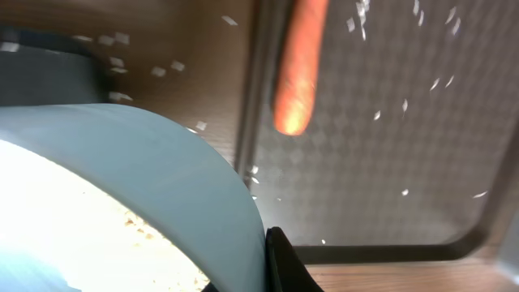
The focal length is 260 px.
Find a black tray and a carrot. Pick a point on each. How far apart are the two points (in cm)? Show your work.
Black tray: pixel (435, 150), depth ≈ 26.3 cm
Carrot: pixel (300, 61), depth ≈ 18.9 cm
Offset in the image plane ≈ 16.1 cm
Depth offset = 26.3 - 18.9 = 7.4 cm
Distance = √(offset in the image plane² + depth offset²) = √(16.1² + 7.4²) = 17.7 cm
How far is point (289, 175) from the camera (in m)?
0.237
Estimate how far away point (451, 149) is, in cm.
26.7
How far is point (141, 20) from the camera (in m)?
0.182
